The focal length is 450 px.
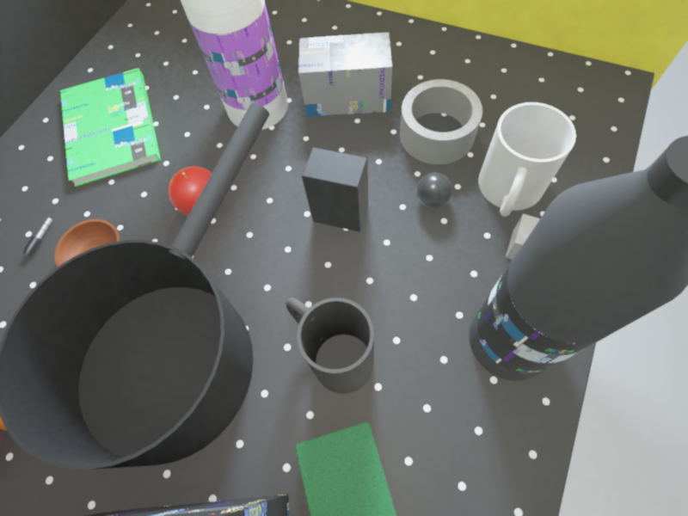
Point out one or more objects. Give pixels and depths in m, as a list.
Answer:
- mug (335, 342): 0.488 m
- ball (434, 190): 0.521 m
- pot (131, 347): 0.500 m

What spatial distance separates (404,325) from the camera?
0.496 meters

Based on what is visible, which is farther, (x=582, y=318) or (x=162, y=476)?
(x=162, y=476)

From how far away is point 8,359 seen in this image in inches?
15.58

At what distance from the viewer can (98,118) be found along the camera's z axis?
63.5 centimetres

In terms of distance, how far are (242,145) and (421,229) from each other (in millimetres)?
233

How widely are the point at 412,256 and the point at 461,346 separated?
11.7 cm

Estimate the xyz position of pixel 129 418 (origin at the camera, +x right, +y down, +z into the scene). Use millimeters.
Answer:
(-224, 168, 467)

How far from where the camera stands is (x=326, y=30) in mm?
704

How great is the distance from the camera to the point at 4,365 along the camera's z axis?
0.391m

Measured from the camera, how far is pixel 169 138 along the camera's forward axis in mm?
630

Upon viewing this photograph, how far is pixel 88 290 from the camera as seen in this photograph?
0.465 m

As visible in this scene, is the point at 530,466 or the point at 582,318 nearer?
the point at 582,318

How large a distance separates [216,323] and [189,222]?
5.25 inches

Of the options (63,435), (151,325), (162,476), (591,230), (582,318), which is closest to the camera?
(591,230)

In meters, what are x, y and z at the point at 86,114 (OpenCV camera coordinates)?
(-0.368, -0.205, 0.639)

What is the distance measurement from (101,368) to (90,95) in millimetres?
410

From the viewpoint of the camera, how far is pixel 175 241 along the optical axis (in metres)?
0.426
